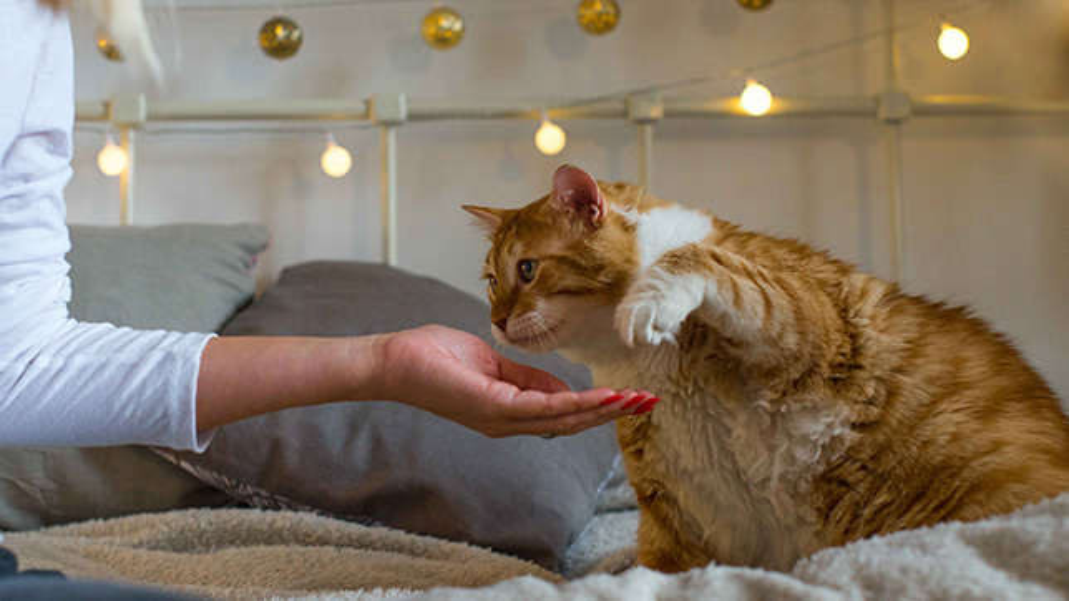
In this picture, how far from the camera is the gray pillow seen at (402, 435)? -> 1132 mm
